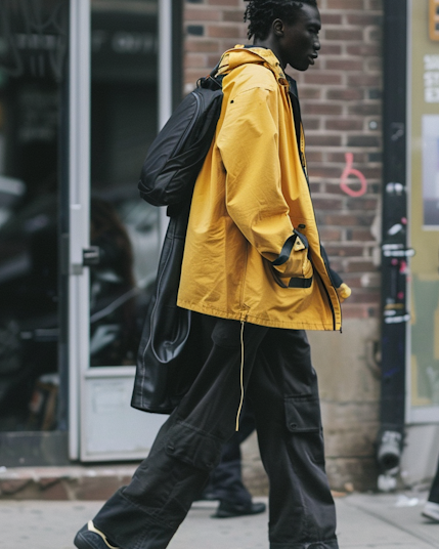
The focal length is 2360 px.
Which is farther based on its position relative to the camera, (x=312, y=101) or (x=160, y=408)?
(x=312, y=101)

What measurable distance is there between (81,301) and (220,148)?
472 centimetres

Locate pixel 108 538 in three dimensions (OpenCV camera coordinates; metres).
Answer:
(-0.39, 0.93, 8.31)

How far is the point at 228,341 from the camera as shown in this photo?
8187 mm

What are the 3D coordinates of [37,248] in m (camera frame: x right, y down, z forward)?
(-1.24, -0.18, 16.06)

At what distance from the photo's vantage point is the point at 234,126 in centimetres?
790

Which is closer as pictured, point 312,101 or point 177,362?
point 177,362

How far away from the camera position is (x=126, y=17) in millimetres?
12813

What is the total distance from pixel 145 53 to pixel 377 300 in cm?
186

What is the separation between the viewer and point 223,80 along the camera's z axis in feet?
27.4

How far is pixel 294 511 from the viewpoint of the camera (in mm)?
8465

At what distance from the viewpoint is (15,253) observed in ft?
64.2

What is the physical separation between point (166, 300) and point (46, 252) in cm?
741

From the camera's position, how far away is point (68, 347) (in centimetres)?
1278

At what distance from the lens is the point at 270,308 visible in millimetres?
8061

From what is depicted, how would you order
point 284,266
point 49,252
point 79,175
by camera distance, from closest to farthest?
point 284,266, point 79,175, point 49,252

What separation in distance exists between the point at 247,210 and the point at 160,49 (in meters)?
5.02

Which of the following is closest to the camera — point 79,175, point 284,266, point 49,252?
point 284,266

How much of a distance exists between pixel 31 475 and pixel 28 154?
8663 mm

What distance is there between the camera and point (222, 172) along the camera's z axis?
8149 millimetres

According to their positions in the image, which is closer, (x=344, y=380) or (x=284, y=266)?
(x=284, y=266)

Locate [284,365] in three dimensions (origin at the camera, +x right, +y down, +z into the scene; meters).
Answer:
(0.24, 0.33, 8.51)

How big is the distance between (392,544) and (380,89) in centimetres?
310
